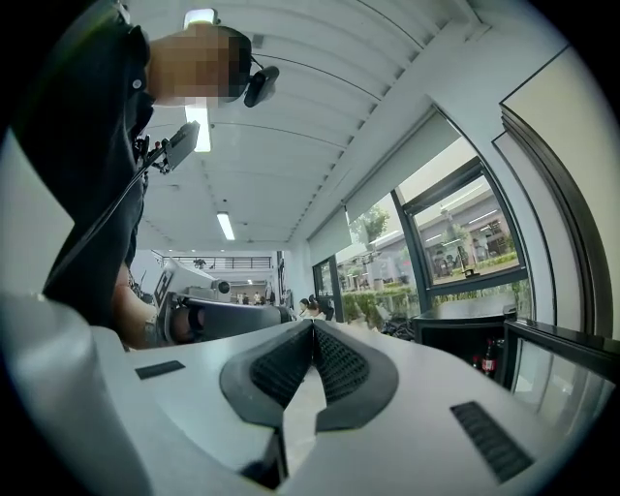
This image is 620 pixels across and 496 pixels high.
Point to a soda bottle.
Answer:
(488, 357)

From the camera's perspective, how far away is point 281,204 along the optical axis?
271.9cm

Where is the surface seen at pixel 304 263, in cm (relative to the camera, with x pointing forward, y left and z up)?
(354.3, 18.0, -38.6)

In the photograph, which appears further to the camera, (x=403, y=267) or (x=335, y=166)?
(x=335, y=166)

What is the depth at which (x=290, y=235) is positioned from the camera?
419.1 cm

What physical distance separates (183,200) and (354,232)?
293.5 cm

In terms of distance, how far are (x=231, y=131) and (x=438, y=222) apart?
226.7cm

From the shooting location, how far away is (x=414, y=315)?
125.3cm

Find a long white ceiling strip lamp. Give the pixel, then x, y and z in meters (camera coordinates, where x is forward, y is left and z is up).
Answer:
(203,139), at (0.935, 0.950, 0.952)

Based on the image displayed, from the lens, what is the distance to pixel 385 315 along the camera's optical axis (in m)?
1.644

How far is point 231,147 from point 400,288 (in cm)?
255.5

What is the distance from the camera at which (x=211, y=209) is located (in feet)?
7.685

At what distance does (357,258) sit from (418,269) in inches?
39.52

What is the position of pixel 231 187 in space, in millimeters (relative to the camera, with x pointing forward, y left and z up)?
(2057, 1287, 967)

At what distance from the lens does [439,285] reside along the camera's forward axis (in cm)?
102.7

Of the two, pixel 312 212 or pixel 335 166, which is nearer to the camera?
pixel 335 166

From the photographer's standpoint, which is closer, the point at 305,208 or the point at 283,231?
the point at 305,208

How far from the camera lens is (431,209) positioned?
1.112m

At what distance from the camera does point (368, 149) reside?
4.600 feet
